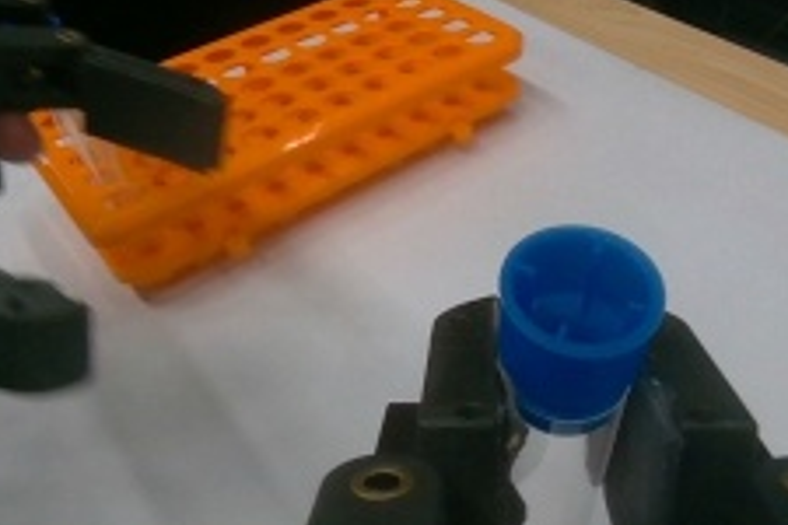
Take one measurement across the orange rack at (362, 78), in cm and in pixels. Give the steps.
Actual size ≈ 23.6 cm
Edge pixels: (72, 214), (511, 31)
Apparent size = √((511 − 72)² + (214 − 31)²) = 476 px
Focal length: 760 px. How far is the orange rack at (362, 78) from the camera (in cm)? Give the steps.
Distance = focal length × actual size / apparent size = 760 × 23.6 / 476 = 37.7 cm
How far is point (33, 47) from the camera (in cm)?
20.0
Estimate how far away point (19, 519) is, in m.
0.276
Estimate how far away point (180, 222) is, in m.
0.353
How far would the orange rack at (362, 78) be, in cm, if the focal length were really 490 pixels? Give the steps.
Distance = focal length × actual size / apparent size = 490 × 23.6 / 476 = 24.3 cm
